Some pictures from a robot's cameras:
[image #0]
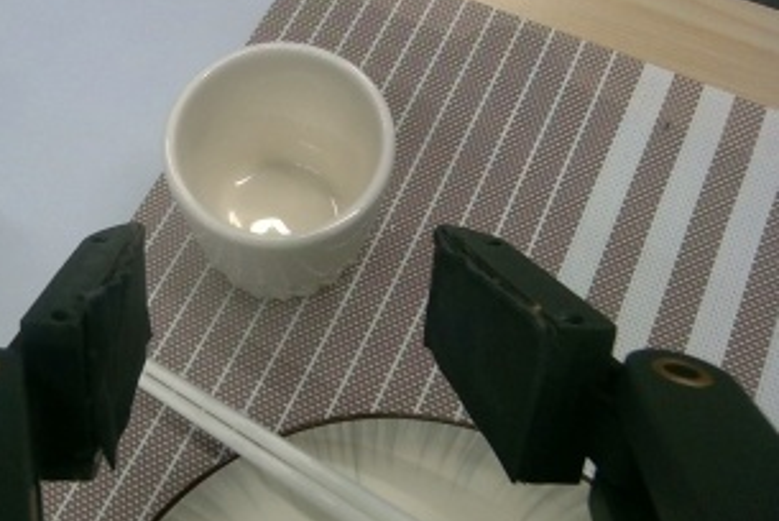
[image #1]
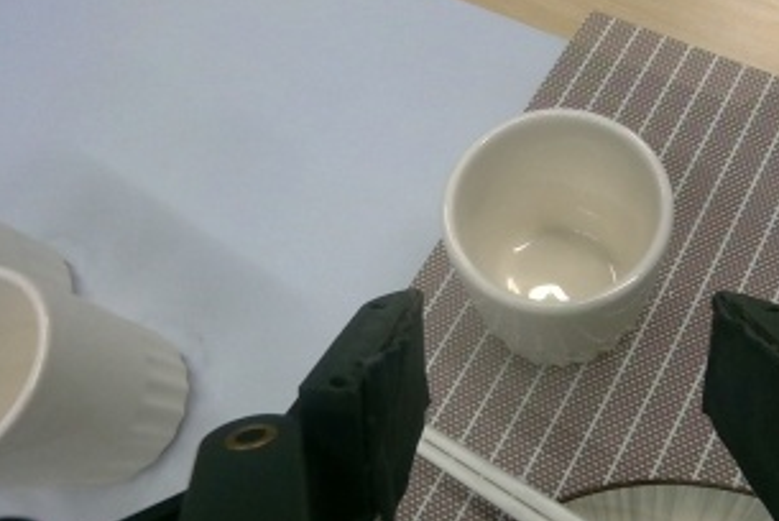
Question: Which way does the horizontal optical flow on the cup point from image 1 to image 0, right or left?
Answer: Left

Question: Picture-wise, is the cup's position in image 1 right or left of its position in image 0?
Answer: Right

